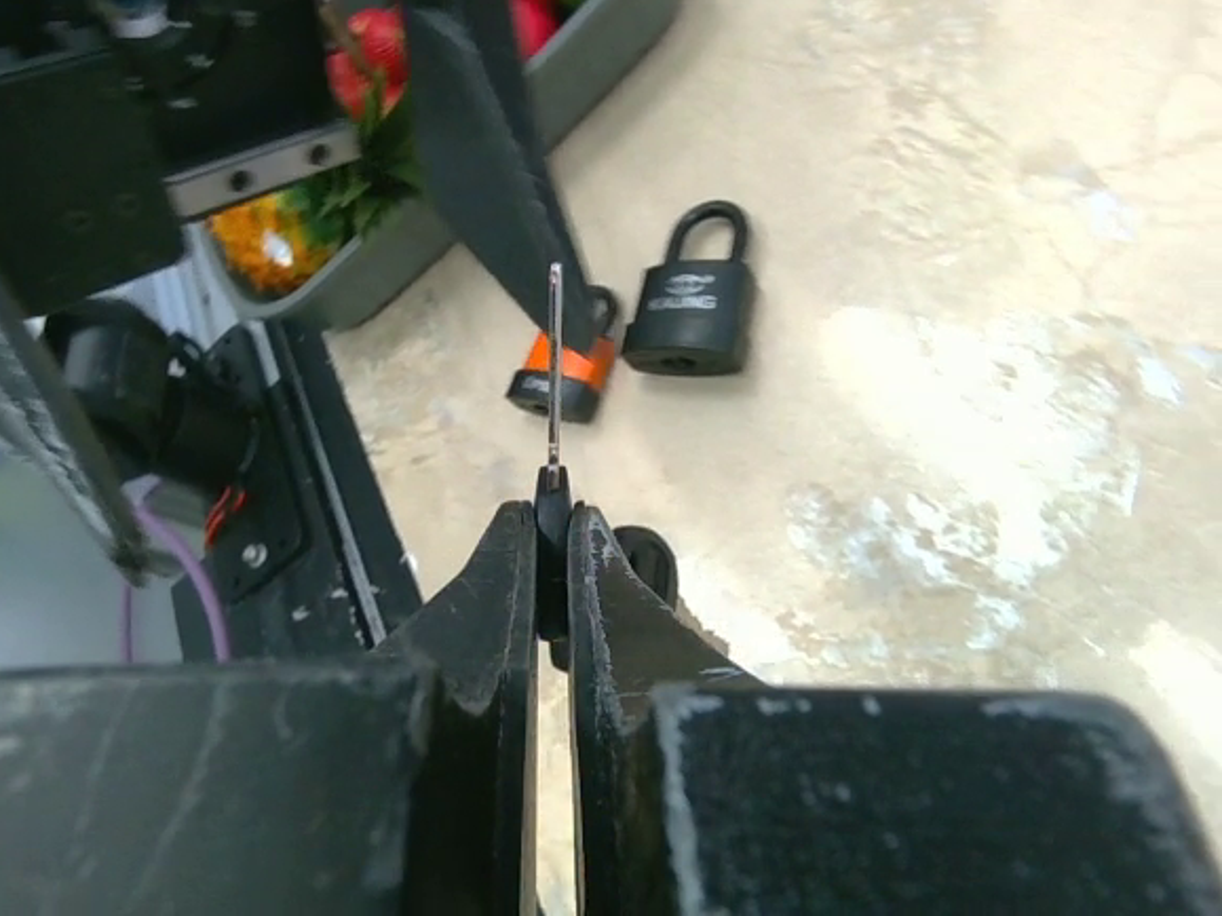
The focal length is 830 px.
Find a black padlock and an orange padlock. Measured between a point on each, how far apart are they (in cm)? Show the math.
Black padlock: pixel (695, 309), depth ≈ 36.8 cm
Orange padlock: pixel (581, 372), depth ≈ 39.9 cm
Gap in the image plane ≈ 5.6 cm
Depth gap = 39.9 − 36.8 = 3.1 cm
Distance = √(gap in the image plane² + depth gap²) = √(5.6² + 3.1²) = 6.4 cm
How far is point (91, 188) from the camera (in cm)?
16.5
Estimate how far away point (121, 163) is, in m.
0.17
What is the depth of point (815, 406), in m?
0.35
